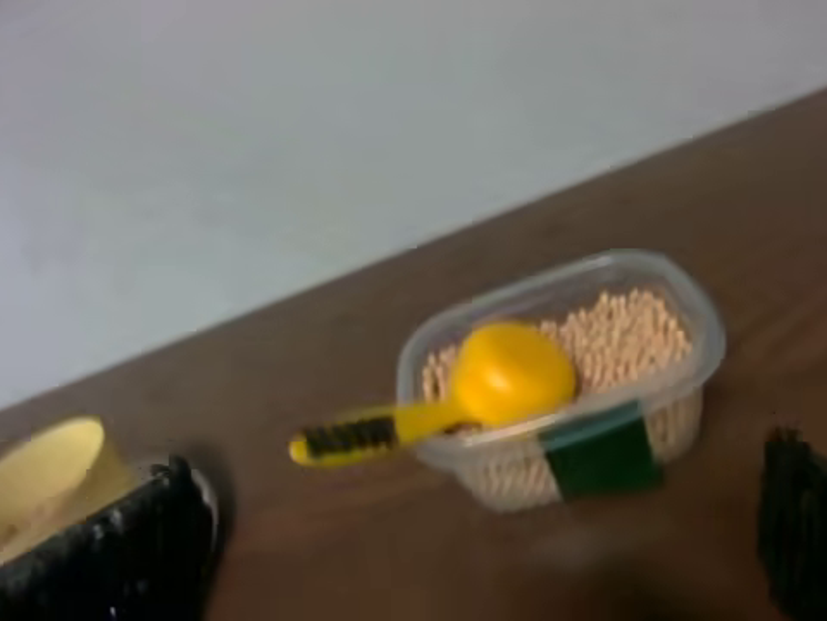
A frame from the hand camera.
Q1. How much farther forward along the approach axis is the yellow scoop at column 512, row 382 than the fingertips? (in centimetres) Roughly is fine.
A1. Approximately 16 cm.

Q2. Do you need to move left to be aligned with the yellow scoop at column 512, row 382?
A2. No

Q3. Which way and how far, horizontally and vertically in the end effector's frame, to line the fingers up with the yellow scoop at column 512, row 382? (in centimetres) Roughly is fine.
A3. 2 cm right / 7 cm down.

